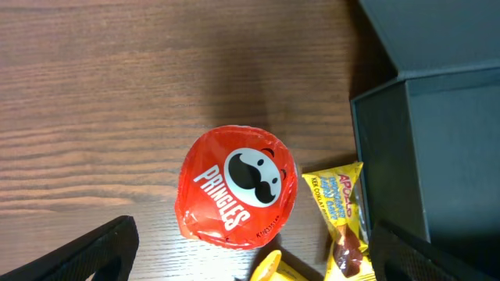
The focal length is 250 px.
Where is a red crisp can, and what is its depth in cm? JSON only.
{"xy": [237, 193], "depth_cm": 13.9}
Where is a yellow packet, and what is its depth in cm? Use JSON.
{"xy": [330, 182], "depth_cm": 22.0}
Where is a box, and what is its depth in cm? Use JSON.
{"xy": [427, 116], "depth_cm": 24.0}
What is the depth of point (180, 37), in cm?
24.1
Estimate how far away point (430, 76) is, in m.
0.165
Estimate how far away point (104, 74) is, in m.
0.239
